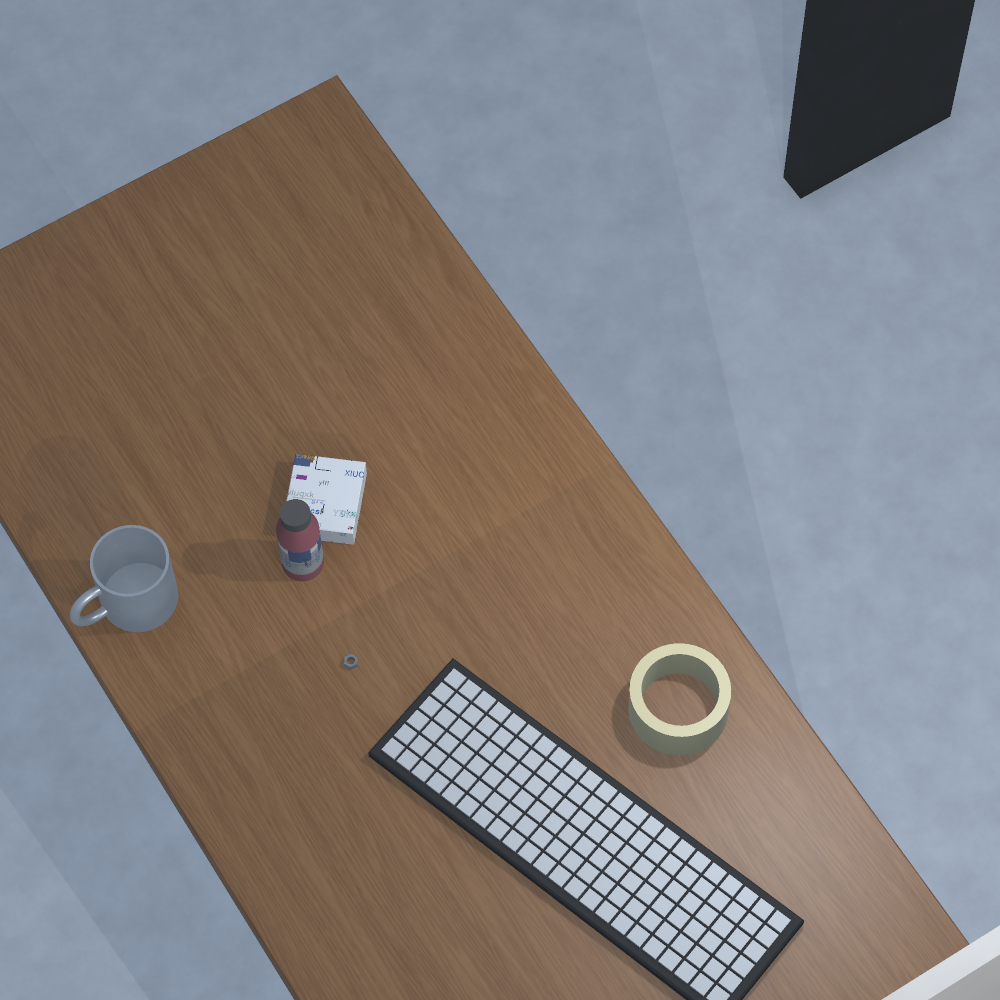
the mug at [130, 581] camera distance = 10.1 feet
camera depth of pixel [870, 724] = 13.1 feet
distance from camera to the bottle at [299, 541] = 9.9 feet
which nearer pixel [175, 95] or pixel [693, 752] = pixel [693, 752]
viewer distance to pixel [507, 767] = 9.7 feet
